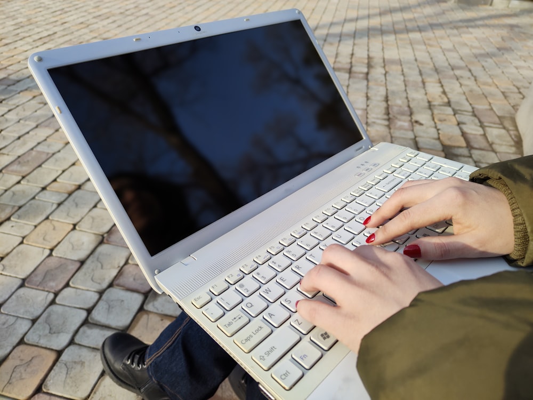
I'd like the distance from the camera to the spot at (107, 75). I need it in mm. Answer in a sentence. It's about 426mm away.
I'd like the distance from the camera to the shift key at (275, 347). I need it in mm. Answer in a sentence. It's about 373mm away.
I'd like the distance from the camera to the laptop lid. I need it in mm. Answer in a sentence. It's about 474mm away.
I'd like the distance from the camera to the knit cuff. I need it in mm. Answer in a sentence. It's about 436mm away.
